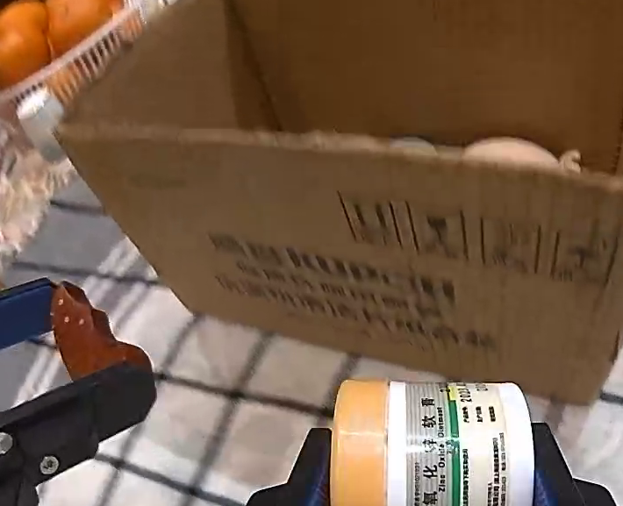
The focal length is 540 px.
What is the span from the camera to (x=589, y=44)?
224 millimetres

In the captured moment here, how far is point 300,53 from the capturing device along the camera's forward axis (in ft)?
1.022

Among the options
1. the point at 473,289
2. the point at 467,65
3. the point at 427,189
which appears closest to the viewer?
the point at 427,189

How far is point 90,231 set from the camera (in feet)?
1.336

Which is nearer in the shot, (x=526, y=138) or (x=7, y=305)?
(x=7, y=305)

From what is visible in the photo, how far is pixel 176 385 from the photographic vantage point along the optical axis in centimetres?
29.8

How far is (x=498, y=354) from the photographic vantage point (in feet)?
0.690

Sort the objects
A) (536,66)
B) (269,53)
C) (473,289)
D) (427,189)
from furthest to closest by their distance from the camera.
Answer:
1. (269,53)
2. (536,66)
3. (473,289)
4. (427,189)

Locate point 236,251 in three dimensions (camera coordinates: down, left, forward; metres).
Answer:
(-0.001, 0.031, 0.225)

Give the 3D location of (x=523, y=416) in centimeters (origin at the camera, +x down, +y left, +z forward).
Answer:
(3.2, -4.0, 9.5)

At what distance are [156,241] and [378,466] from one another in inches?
7.41

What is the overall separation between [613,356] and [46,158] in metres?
0.493

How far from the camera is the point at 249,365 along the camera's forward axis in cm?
29.2

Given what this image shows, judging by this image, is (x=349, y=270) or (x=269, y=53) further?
(x=269, y=53)

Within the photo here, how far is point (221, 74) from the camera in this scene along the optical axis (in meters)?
0.306

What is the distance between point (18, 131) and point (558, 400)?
0.592 meters

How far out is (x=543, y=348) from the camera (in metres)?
0.190

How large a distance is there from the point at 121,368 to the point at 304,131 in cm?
26.2

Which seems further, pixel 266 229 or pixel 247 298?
pixel 247 298

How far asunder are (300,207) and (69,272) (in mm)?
278

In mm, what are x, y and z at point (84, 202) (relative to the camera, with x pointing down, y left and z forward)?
(-45, 195, 432)

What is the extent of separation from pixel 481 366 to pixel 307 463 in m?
0.145

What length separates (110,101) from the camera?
0.236m
